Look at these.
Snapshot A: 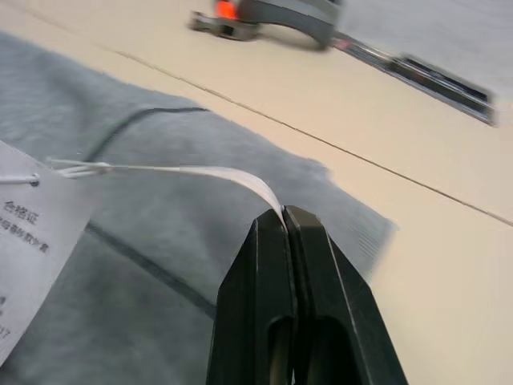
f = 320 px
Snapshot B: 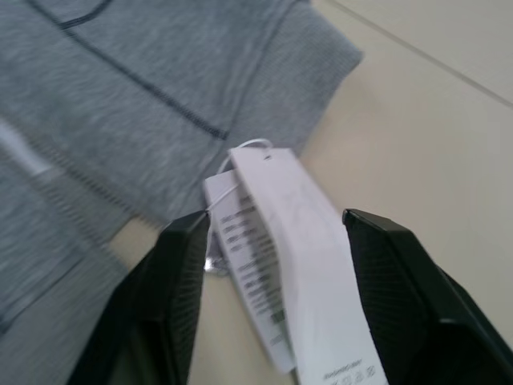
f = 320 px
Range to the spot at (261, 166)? Depth: 158 mm.
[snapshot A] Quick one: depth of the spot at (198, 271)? It's about 131 mm away.
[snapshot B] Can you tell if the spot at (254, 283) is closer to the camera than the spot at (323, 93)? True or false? true
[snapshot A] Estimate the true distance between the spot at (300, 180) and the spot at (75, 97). Straight line: 151 mm.
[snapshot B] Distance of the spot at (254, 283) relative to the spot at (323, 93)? About 110 mm.
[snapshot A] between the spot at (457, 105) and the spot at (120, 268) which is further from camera The more distant is the spot at (457, 105).
